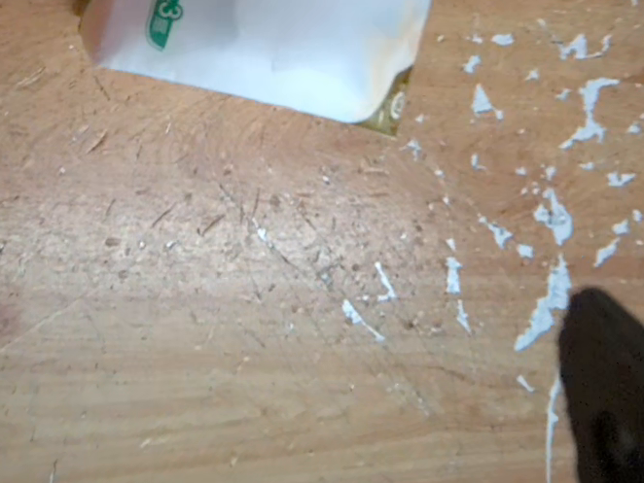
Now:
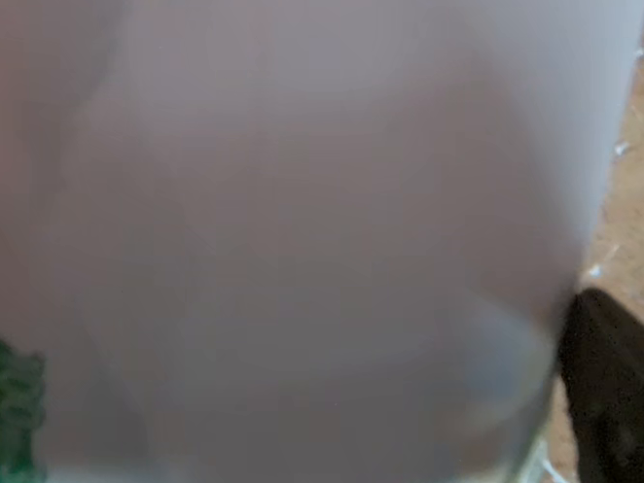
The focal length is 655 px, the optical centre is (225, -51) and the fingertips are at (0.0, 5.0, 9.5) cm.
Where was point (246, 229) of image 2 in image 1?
out of view
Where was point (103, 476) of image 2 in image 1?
[207, 24]
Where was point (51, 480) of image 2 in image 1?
[182, 19]
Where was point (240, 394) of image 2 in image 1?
out of view
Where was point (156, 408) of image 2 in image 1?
out of view
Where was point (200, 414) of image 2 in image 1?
out of view
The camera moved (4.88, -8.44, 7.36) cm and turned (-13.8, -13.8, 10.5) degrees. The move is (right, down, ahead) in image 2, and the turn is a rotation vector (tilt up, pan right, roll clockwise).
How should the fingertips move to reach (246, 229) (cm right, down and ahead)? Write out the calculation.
Same point in image 1: out of view, so can't triangulate
Estimated depth ≈ 7.3 cm
Right of the camera ≈ 0.2 cm
Down from the camera ≈ 2.9 cm
From the fingertips = (right, down, depth) - fingertips = (0.2, 2.9, 7.3) - (0.0, 5.0, 9.5) = (0.2, -2.1, -2.2) cm
Between the fingers? no
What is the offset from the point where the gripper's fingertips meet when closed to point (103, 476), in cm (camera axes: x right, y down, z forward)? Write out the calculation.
Same point in image 1: (207, 24)
Lens distortion: small
Corrected for the turn = (207, 24) rotated by (13.8, 13.8, -10.5) degrees = (367, -147)
Shift in y = -147 - 476 = -623 px
Pixels from centre = -147 - (-51) = -96 px
Depth = (focal length * move down - pixels from centre * move ahead) / shift = (655 * (-8.44) - (-96) * 7.36) / (-623) = (-5528.2 - (-706.56)) / (-623) = -4821.64 / (-623) = 7.7 cm
Right of the camera ≈ -1.5 cm
Down from the camera ≈ 5.9 cm
From the fingertips = (right, down, depth) - fingertips = (-1.5, 5.9, 7.7) - (0.0, 5.0, 9.5) = (-1.5, 0.9, -1.8) cm
Between the fingers? yes
